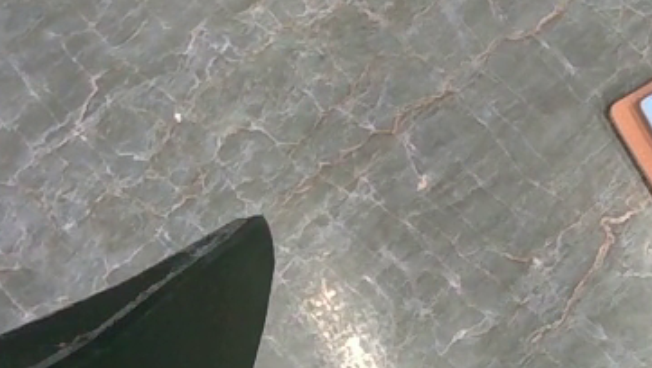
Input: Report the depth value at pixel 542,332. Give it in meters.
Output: 0.319 m
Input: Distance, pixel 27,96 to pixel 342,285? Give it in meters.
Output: 0.154 m
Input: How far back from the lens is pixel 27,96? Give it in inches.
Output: 14.2 in
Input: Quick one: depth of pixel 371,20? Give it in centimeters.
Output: 33.9 cm
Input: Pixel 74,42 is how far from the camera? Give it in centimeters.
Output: 36.0 cm
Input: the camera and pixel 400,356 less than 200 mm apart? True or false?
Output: False
